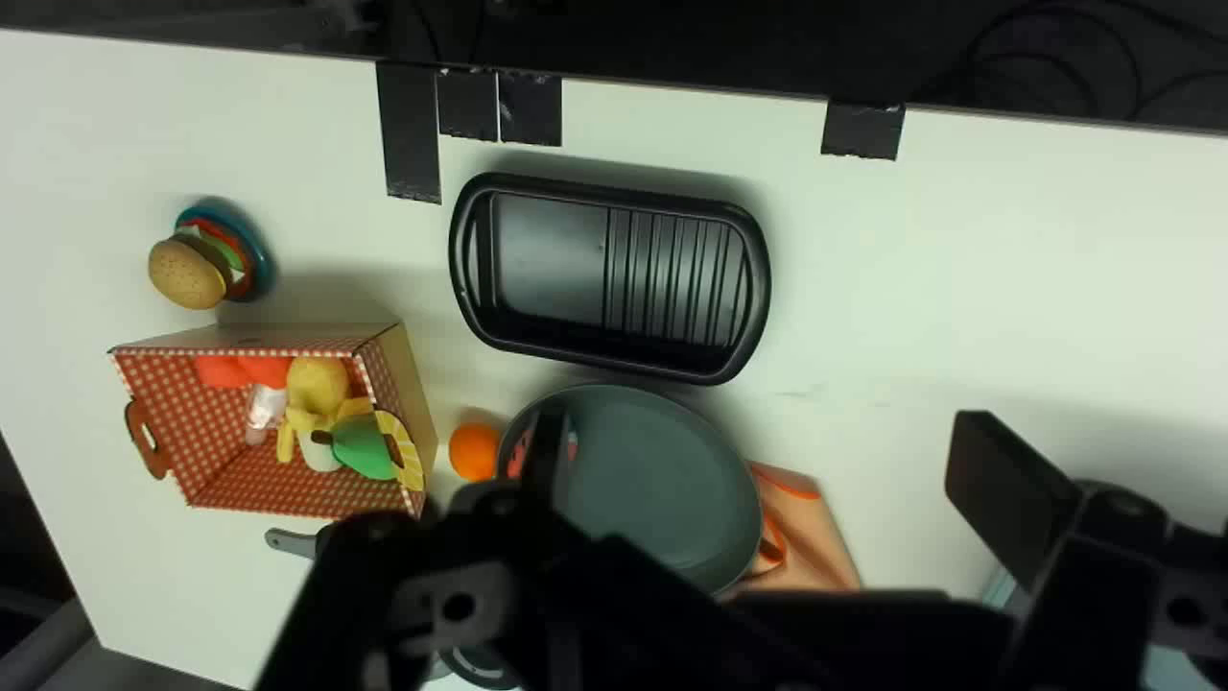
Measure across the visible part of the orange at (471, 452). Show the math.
True span: about 4.7 cm
Edge pixels: (448, 452), (497, 452)
Span in pixels = 497 - 448 = 49 px
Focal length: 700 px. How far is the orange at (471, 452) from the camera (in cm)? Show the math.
Distance from the camera = focal length * true span / span in pixels = 700 * 4.7 / 49 = 67.1 cm
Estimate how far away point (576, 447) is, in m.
0.660
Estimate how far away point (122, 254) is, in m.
0.704
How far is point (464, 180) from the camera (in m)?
0.572
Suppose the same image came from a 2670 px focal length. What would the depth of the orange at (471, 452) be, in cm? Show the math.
Distance from the camera = focal length * true span / span in pixels = 2670 * 4.7 / 49 = 256.1 cm
